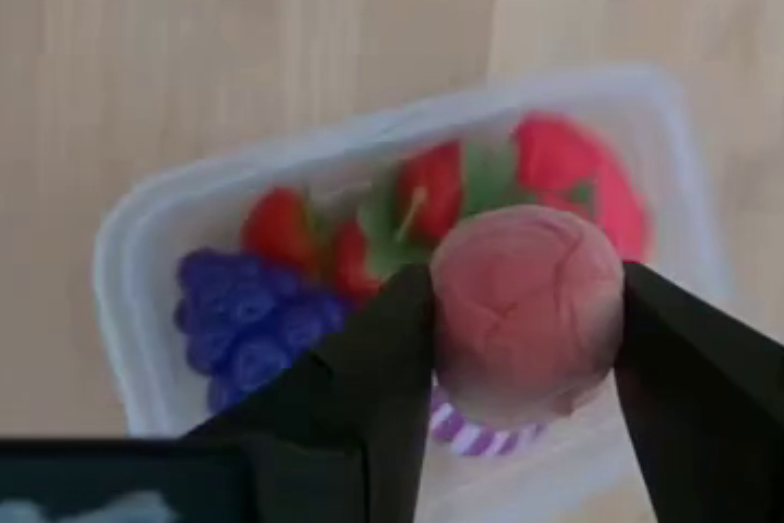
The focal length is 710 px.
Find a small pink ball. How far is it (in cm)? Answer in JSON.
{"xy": [523, 266], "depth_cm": 9.2}
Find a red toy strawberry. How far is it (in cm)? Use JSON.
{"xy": [571, 175], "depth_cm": 21.3}
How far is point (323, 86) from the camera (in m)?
0.229
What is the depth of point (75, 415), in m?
0.204
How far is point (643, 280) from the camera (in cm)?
9.6
